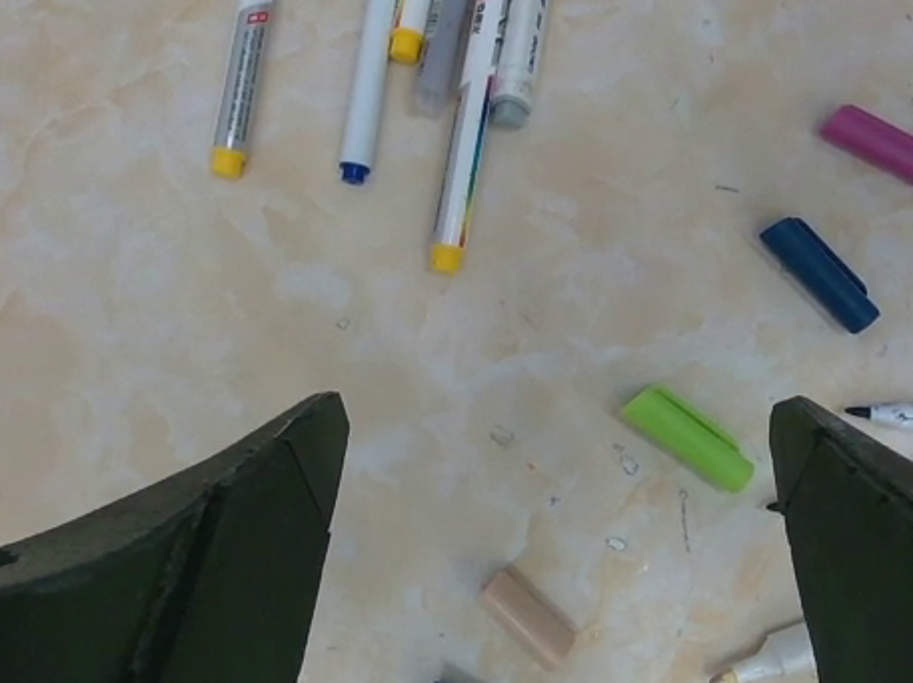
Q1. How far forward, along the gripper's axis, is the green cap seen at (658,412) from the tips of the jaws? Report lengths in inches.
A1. 1.8 inches more.

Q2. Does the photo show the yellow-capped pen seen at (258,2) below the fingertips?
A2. Nope.

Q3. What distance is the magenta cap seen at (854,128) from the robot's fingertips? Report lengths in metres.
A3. approx 0.150 metres

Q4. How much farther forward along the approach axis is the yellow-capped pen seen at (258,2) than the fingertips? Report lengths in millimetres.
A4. Around 156 millimetres forward.

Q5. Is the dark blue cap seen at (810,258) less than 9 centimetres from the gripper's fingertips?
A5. nope

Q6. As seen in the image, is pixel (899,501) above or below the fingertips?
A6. In the image, pixel (899,501) is below the fingertips.

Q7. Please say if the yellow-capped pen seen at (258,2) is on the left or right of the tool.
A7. Left, judging by the image.

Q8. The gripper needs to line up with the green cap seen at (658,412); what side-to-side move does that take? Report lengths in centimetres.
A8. Maybe 2.9 centimetres to the right.

